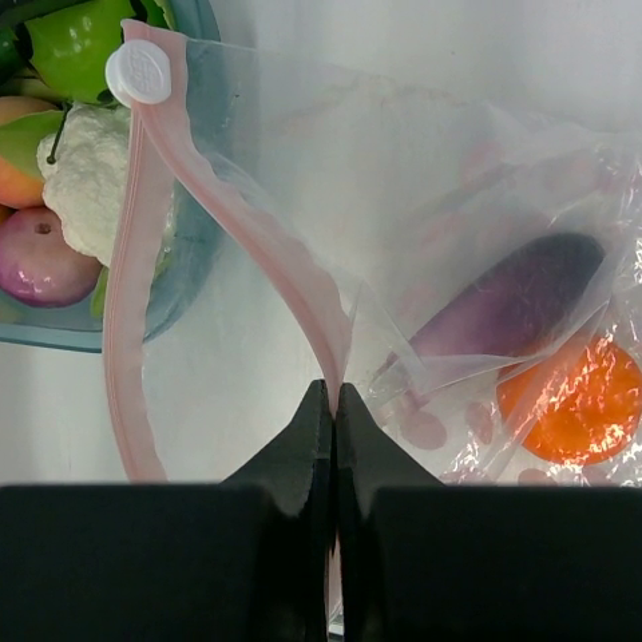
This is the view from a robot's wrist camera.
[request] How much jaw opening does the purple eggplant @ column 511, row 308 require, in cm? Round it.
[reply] Roughly 5 centimeters
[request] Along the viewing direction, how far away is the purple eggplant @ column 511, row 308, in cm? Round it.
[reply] Roughly 31 centimeters
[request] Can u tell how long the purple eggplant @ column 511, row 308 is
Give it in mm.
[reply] Roughly 106 millimeters
